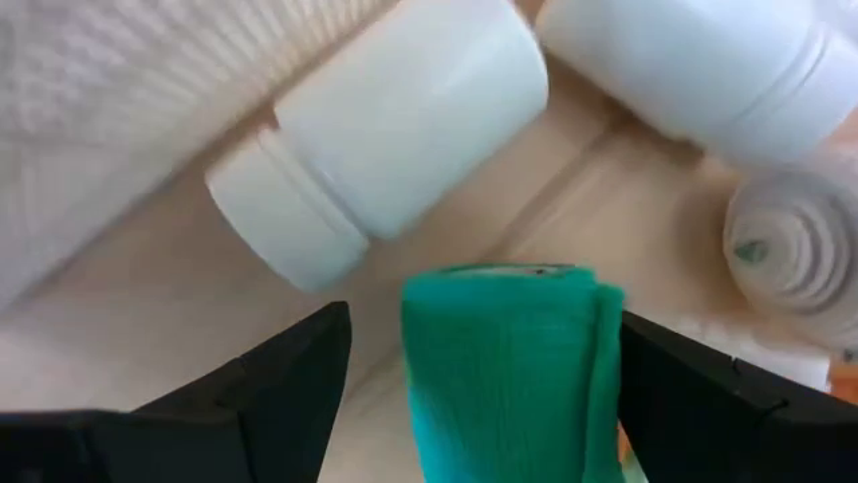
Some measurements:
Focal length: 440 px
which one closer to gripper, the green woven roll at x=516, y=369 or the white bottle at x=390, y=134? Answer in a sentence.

Checking the green woven roll at x=516, y=369 against the white bottle at x=390, y=134, the one nearer my gripper is the green woven roll.

